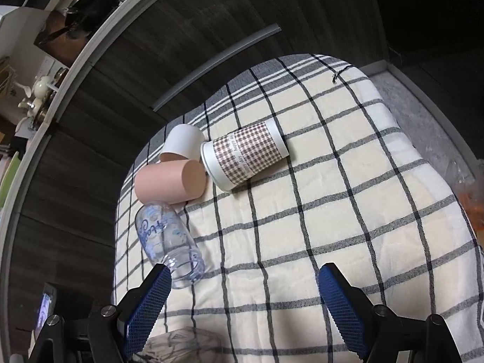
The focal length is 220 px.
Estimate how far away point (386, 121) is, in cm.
20.7
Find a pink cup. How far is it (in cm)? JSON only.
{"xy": [174, 181], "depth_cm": 28.5}
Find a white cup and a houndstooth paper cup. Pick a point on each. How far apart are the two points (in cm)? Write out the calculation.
White cup: pixel (183, 142), depth: about 31.0 cm
Houndstooth paper cup: pixel (232, 157), depth: about 23.9 cm
Difference across the image: about 9.0 cm
Depth difference = 31.0 - 23.9 = 7.1 cm
Distance = sqrt(difference across the image^2 + depth difference^2) = sqrt(9.0^2 + 7.1^2) = 11.5 cm
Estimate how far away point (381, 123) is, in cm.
21.0
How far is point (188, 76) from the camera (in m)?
0.67
